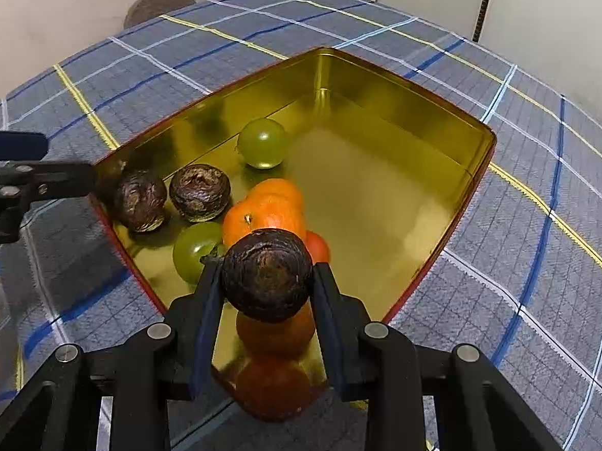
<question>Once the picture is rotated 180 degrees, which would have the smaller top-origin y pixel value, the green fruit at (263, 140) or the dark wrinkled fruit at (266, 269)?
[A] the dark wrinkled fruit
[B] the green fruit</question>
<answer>[A] the dark wrinkled fruit</answer>
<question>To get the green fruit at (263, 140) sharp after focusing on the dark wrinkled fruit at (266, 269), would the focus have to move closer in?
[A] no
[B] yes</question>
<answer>[A] no</answer>
